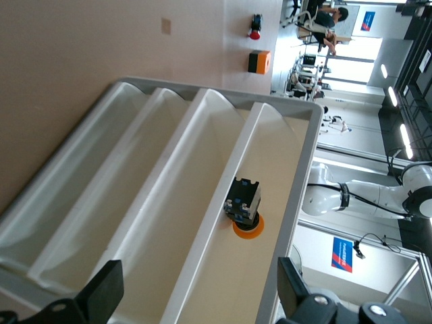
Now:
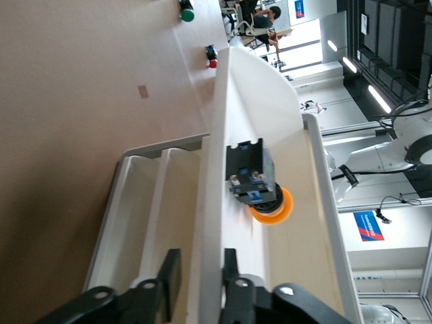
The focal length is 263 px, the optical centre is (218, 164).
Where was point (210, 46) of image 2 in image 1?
[258, 16]
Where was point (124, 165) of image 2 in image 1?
[114, 88]
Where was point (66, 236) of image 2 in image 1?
[24, 130]
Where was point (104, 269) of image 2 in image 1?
[54, 179]
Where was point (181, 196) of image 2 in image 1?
[157, 139]
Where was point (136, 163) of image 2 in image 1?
[128, 92]
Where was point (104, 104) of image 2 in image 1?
[116, 18]
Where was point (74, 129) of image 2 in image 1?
[73, 27]
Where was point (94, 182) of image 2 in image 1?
[77, 92]
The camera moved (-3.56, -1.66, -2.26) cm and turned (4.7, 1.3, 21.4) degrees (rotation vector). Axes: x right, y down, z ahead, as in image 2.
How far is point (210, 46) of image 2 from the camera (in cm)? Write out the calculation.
Match in image 1: (258, 16)
Lens distortion: small
Without the rotation = (258, 16) rotated by (-4.7, -1.3, -21.4) degrees = (200, 40)
Shift in x = 200 − 210 = -10 px
Pixels from centre = 200 − 218 = -18 px
Depth = (focal length × move right − pixels from centre × move ahead) ÷ shift = (263 × (-3.56) − (-18) × (-2.26)) ÷ (-10) = (-936.28 − 40.68) ÷ (-10) = -976.96 ÷ (-10) = 97.7 cm
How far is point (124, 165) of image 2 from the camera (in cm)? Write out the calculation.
Match in image 1: (114, 88)
Lens distortion: small
Without the rotation = (114, 88) rotated by (-4.7, -1.3, -21.4) degrees = (92, 153)
Shift in x = 92 − 124 = -32 px
Pixels from centre = 92 − 218 = -126 px
Depth = (focal length × move right − pixels from centre × move ahead) ÷ shift = (263 × (-3.56) − (-126) × (-2.26)) ÷ (-32) = (-936.28 − 284.76) ÷ (-32) = -1221.04 ÷ (-32) = 38.2 cm
